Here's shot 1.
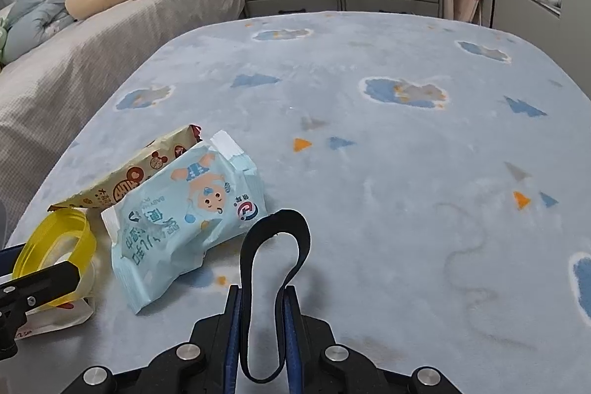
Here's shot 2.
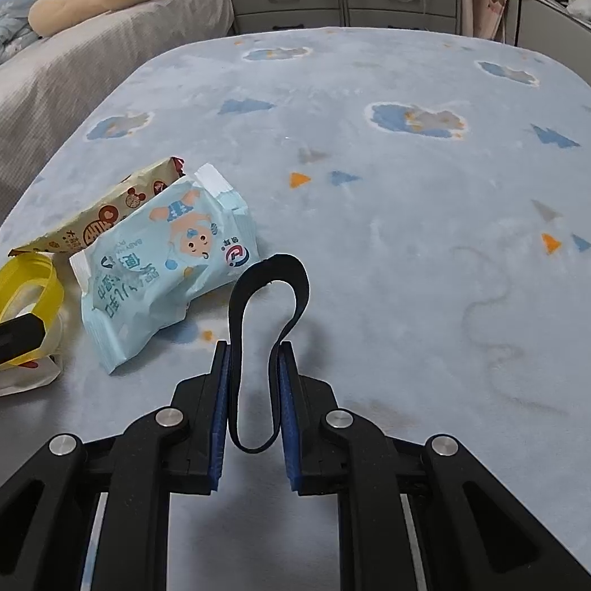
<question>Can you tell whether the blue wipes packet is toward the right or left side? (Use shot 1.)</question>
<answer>Left</answer>
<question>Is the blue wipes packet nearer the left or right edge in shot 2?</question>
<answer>Left</answer>
